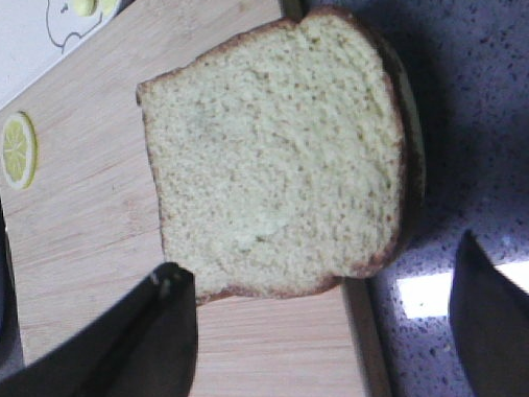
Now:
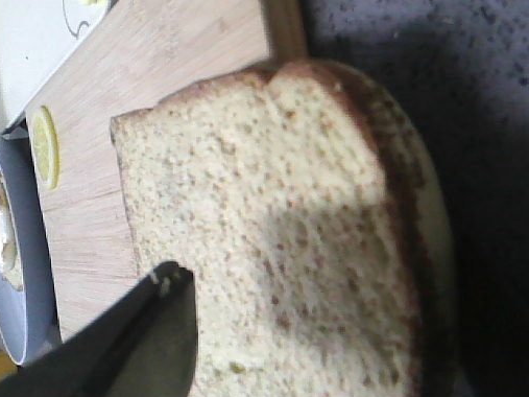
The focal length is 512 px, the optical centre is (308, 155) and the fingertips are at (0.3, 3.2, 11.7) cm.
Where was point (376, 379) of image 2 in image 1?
[376, 190]
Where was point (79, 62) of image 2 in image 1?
[77, 61]
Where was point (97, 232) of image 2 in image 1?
[85, 211]
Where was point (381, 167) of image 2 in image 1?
[380, 56]
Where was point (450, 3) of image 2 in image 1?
out of view
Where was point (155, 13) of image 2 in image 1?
[174, 7]
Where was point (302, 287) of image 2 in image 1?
[323, 150]
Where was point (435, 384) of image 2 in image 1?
[412, 185]
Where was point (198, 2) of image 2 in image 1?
out of view
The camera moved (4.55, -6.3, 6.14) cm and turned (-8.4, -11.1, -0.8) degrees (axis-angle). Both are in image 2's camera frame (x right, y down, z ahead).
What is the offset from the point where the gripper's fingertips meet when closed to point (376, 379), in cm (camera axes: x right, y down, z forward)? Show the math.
Match in image 1: (376, 190)
Lens distortion: small
With the camera's turn undone = (376, 190) rotated by (8.4, 11.1, 0.8) degrees = (481, 116)
Disparity in y = 116 − 379 = -263 px
Pixels from centre = 116 − 155 = -39 px
Depth = (focal length × move down − pixels from centre × move ahead) ÷ disparity = (512 × (-6.3) − (-39) × 6.14) ÷ (-263) = (-3225.6 − (-239.46)) ÷ (-263) = -2986.14 ÷ (-263) = 11.4 cm
Right of the camera = (x − centre x) × depth ÷ focal length = (376 − 308) × 11.4 ÷ 512 = 1.5 cm
Down from the camera = (y − centre y) × depth ÷ focal length = (379 − 155) × 11.4 ÷ 512 = 5.0 cm
From the fingertips = (right, down, depth) − fingertips = (1.5, 5.0, 11.4) − (0.3, 3.2, 11.7) = (1.2, 1.8, -0.3) cm
Would closing now pinch that exact spot? maybe
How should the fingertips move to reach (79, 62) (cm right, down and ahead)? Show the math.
Match in image 1: (77, 61)
Lens distortion: small
With the camera's turn undone = (77, 61) rotated by (8.4, 11.1, 0.8) degrees = (184, -13)
Disparity in x = 184 − 79 = 105 px
Pixels from centre = 184 − 308 = -124 px
Depth = (focal length × move right − pixels from centre × move ahead) ÷ disparity = (512 × 4.55 − (-124) × 6.14) ÷ 105 = (2329.6 − (-761.36)) ÷ 105 = 3090.96 ÷ 105 = 29.4 cm
Right of the camera ≈ -13.0 cm
Down from the camera ≈ -5.3 cm
From the fingertips = (right, down, depth) − fingertips = (-13.0, -5.3, 29.4) − (0.3, 3.2, 11.7) = (-13.3, -8.5, 17.7) cm
Would closing now pinch that exact spot? no
